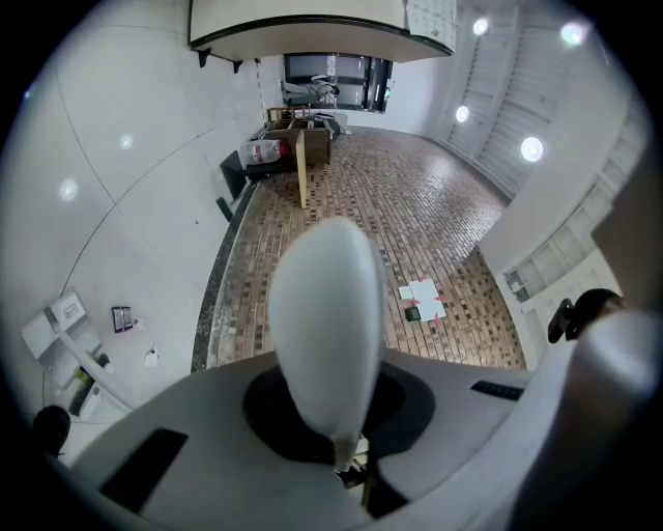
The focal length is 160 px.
(1) What distance is the spot at [406, 162] from the camera at in cm?
Solution: 247 cm.
(2) closest to cam between the spot at [278, 245] and the spot at [254, 196]?
Solution: The spot at [278, 245].
(3) Please tell me whether the spot at [350, 165] or the spot at [457, 289] is farther from the camera.
Solution: The spot at [350, 165].
(4) Need the farther of the spot at [441, 286] and the spot at [454, 241] from the camera.
Solution: The spot at [454, 241].
